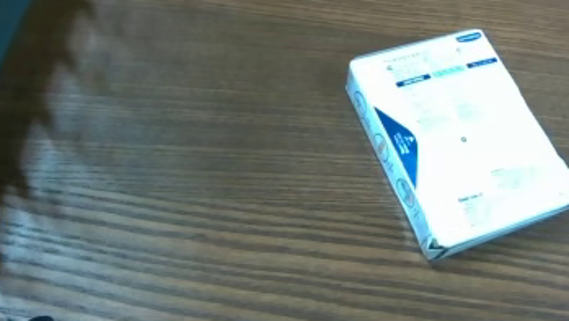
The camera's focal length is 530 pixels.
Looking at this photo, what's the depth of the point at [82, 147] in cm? ~27.5 centimeters
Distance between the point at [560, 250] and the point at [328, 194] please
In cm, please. ~11.8 centimeters
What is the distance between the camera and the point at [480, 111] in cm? ~25.6 centimeters
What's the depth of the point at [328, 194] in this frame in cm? ~26.2 centimeters
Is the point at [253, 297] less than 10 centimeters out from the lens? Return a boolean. false
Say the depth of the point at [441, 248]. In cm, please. ~22.9 centimeters
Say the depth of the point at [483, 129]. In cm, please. ~25.2 centimeters
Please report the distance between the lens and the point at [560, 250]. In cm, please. ~24.8 centimeters
